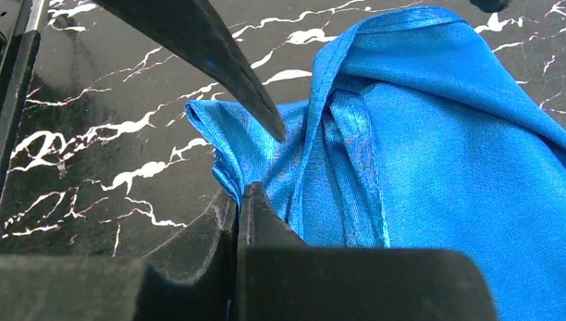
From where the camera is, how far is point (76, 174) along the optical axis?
209 mm

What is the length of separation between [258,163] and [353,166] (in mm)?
37

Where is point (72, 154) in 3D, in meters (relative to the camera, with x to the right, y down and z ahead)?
(-0.118, -0.003, 0.217)

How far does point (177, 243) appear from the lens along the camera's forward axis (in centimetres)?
8.7

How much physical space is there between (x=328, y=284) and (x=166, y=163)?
0.179 metres

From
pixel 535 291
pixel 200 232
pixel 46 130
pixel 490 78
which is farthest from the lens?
pixel 46 130

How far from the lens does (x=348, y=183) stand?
0.158m

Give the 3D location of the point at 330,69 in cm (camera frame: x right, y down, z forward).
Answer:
(1.9, -3.6, 16.0)

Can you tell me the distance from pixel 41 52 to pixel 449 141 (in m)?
0.276

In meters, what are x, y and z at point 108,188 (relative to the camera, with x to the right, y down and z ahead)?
(-0.089, 0.014, 0.200)

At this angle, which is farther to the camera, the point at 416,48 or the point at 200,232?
the point at 416,48

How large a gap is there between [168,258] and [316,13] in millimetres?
192

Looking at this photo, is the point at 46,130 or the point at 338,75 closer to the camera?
the point at 338,75

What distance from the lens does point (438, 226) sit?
0.145m

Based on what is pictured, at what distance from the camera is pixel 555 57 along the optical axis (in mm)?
182

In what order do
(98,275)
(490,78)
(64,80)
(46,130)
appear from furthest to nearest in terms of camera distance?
(64,80), (46,130), (490,78), (98,275)

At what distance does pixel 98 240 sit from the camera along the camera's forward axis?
7.31 inches

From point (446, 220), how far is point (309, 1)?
6.09 inches

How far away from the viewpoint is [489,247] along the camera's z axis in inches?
5.45

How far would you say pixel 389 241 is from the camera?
14.3 centimetres

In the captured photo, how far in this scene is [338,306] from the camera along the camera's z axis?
3.1 cm

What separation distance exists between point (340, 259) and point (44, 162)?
23.2cm

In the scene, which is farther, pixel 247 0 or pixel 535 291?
pixel 247 0
